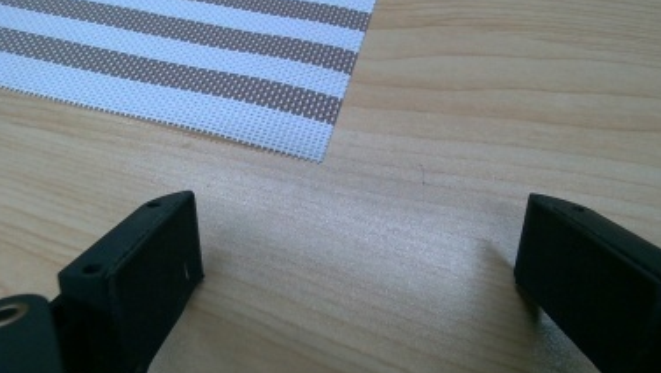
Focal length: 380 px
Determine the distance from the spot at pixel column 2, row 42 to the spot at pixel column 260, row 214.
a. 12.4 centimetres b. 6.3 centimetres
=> a
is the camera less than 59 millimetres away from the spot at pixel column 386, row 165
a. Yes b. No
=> b
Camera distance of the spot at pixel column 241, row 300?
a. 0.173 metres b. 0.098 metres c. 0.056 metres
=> b
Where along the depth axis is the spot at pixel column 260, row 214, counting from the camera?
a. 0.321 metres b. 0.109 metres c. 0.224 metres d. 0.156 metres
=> b
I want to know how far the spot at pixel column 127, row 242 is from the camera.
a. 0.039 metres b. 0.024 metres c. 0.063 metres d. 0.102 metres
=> c
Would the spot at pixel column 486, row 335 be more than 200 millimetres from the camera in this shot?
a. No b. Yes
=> a
